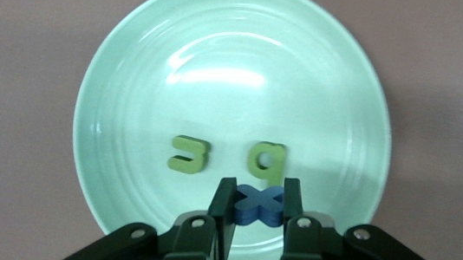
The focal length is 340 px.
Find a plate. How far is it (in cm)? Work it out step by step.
Location: (224, 67)
Endpoints: (76, 106), (386, 104)
Apparent size = sqrt((386 - 76)^2 + (106 - 104)^2) = 310 px
Physical size: about 19.4 cm
Depth = focal length * physical size / apparent size = 340 * 19.4 / 310 = 21.3 cm
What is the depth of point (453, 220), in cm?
22.0
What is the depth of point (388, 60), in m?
0.224
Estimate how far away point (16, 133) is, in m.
0.249
